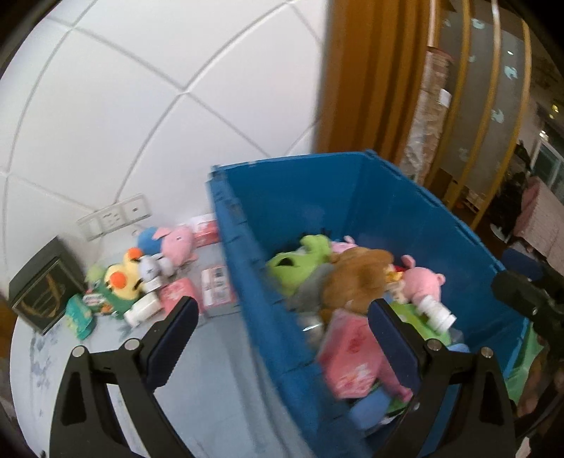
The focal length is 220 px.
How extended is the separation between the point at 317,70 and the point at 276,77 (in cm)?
16.4

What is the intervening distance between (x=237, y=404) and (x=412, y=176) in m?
1.269

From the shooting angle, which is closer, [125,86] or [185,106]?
[125,86]

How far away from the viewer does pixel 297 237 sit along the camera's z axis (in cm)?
60.0

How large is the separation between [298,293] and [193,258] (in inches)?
14.12

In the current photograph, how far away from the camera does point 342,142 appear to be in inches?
27.19

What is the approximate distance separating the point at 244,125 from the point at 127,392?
26.63 inches

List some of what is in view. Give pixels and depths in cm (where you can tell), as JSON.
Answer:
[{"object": "white bottle", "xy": [435, 310], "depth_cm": 30.4}, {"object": "pale grey table", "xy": [212, 370], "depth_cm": 38.8}, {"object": "black box", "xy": [42, 285]}, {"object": "yellow duck plush", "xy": [123, 278], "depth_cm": 42.8}]

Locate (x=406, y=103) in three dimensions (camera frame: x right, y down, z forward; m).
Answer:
(0.532, -0.577, 0.681)

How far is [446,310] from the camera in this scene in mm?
293

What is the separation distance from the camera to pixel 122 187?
48.7 cm

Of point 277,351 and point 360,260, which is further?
point 360,260

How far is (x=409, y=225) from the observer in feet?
1.422

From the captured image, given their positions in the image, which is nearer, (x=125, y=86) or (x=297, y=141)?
(x=125, y=86)

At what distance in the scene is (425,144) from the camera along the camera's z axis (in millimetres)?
920

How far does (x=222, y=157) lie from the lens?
2.033ft

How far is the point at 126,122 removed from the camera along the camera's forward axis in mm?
389

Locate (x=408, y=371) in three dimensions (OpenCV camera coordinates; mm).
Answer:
(49, 52, 62)
